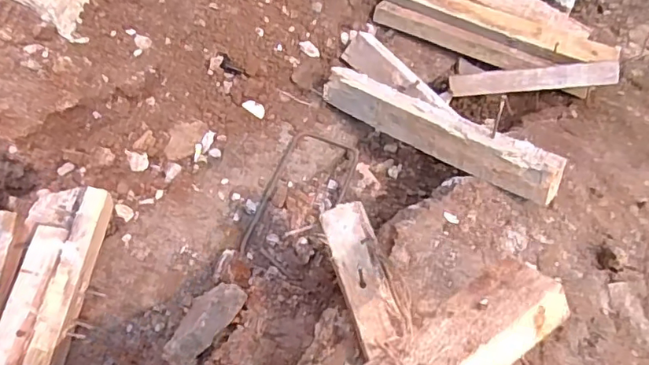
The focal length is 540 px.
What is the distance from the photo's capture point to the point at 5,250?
0.671m

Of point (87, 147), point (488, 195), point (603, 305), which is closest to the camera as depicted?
point (603, 305)

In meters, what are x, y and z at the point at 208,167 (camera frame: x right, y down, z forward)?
(-0.185, -0.023, 0.843)

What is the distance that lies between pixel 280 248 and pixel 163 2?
1.445ft

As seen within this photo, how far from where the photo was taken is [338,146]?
2.919 feet

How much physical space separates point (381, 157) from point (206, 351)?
1.362ft

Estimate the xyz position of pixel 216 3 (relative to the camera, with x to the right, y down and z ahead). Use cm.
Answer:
(-18.2, -30.2, 89.2)

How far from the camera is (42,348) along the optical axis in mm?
628

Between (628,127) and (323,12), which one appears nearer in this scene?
(628,127)

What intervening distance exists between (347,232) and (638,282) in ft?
1.247

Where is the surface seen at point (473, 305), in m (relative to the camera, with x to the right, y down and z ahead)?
(0.112, 0.093, 0.411)

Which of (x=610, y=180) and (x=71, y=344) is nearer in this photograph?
(x=71, y=344)

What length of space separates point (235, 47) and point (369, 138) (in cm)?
27.1

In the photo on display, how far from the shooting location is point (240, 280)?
2.431 feet

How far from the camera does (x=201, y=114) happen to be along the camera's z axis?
87.2cm

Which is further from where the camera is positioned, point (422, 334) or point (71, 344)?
point (71, 344)

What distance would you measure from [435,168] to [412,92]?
5.06 inches

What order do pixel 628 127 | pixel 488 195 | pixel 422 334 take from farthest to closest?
pixel 628 127, pixel 488 195, pixel 422 334

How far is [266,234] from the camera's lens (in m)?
0.798

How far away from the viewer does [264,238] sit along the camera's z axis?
79.4 cm

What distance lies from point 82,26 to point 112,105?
5.18 inches

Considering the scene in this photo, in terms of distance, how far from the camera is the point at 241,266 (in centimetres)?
75.3

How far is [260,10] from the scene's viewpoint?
0.922m
